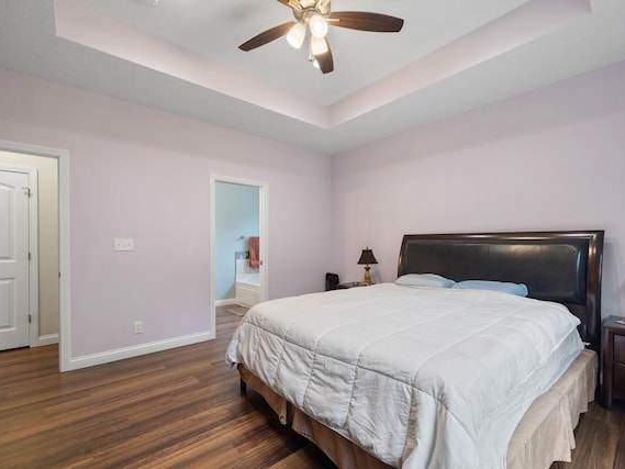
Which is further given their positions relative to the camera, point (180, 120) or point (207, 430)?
point (180, 120)

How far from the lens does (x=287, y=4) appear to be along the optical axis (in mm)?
1873

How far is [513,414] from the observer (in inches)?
49.9

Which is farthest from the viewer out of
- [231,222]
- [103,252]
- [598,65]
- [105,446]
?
[231,222]

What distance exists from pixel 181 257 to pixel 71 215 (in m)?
1.07

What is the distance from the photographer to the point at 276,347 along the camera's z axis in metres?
1.86

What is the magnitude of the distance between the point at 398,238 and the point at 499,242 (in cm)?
129

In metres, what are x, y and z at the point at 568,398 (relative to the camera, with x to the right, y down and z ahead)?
(1.48, 0.95, 1.67)

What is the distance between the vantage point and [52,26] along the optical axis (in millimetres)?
2104

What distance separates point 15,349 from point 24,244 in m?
1.18

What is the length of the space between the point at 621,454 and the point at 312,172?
4215 millimetres

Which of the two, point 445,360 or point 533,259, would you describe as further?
point 533,259

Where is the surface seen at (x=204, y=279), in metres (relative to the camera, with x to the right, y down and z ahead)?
(-1.30, 0.55, 3.67)

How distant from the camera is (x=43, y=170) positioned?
3.64 metres

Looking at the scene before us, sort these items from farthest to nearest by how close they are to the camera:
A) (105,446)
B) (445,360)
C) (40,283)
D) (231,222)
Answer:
1. (231,222)
2. (40,283)
3. (105,446)
4. (445,360)

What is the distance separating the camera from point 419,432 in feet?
3.50

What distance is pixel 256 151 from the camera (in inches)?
162

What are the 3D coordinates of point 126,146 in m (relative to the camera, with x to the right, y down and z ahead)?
(-1.93, -0.92, 3.16)

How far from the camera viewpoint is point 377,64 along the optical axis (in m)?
2.87

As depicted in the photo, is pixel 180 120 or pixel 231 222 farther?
pixel 231 222

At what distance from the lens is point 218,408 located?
85.6 inches

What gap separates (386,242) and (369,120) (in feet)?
5.37

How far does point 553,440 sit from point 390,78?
3121mm
